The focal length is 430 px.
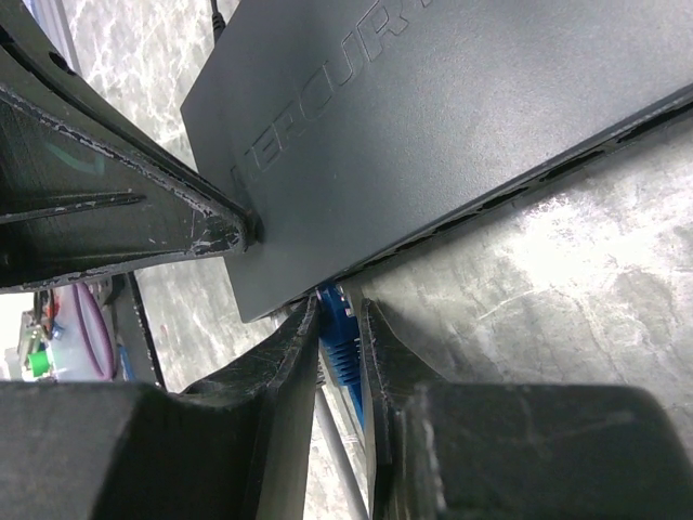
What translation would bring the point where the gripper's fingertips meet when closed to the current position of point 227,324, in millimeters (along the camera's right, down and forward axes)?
(-65, 19, 87)

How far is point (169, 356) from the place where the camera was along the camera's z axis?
1.018ft

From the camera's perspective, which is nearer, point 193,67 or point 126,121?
point 126,121

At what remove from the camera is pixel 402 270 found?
0.14 meters

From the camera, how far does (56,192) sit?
0.431 ft

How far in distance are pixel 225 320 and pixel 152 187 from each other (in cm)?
11.7

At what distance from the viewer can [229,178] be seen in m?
0.16

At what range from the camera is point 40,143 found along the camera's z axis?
124 millimetres

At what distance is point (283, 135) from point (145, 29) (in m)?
0.20

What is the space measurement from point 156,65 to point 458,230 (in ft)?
0.76

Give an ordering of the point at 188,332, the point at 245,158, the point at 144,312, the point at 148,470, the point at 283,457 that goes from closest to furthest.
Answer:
1. the point at 148,470
2. the point at 283,457
3. the point at 245,158
4. the point at 188,332
5. the point at 144,312

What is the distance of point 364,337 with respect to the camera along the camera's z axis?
107 mm

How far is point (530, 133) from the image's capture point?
8.0 centimetres

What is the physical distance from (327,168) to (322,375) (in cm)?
8.8

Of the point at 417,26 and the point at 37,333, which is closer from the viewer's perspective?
the point at 417,26

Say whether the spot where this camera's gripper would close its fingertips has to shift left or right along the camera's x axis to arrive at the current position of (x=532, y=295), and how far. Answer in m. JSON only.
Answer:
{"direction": "right", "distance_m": 0.051}

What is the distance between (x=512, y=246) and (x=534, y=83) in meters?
0.05

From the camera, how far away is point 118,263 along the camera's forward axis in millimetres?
141

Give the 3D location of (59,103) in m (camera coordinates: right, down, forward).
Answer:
(-0.086, -0.045, 0.122)

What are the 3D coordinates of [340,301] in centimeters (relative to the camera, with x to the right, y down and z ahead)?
(-0.5, 1.5, 14.3)

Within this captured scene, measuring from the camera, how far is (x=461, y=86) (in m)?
0.09

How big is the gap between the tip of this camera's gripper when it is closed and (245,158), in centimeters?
6.4

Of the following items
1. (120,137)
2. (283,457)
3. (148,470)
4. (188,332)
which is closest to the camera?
(148,470)

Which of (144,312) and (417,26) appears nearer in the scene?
(417,26)

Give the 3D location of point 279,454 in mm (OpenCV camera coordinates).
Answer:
(-12, 32, 69)

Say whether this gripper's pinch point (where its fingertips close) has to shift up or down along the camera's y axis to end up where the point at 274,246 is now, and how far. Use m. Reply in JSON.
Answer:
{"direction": "up", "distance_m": 0.022}
